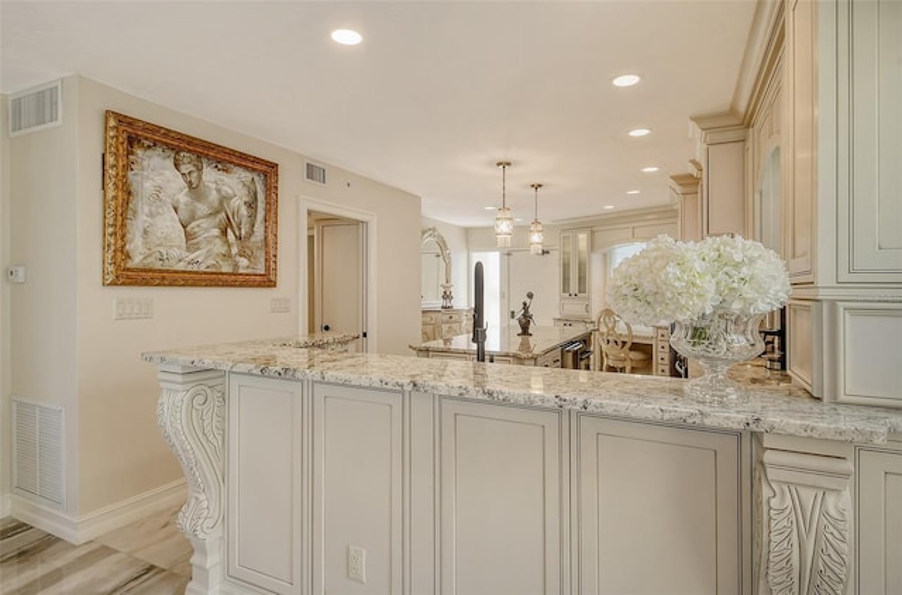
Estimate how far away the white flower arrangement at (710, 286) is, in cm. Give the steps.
Endpoints: (607, 286), (788, 270)
True size: about 39.1 cm
Size in pixels = sqrt((788 - 607)^2 + (286 - 270)^2) = 182 px
Focal length: about 490 px
Distance from the camera = focal length * true size / size in pixels = 490 * 39.1 / 182 = 105.3 cm
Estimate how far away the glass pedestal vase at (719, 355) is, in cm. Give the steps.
Endpoints: (670, 345), (764, 345)
True size: about 21.4 cm
Size in pixels = 764 - 670 = 94 px
Distance from the camera = focal length * true size / size in pixels = 490 * 21.4 / 94 = 111.6 cm
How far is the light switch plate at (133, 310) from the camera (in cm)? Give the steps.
Endpoints: (113, 308), (153, 308)
True size: about 23.0 cm
Size in pixels = 153 - 113 = 40 px
Distance from the camera = focal length * true size / size in pixels = 490 * 23.0 / 40 = 281.8 cm
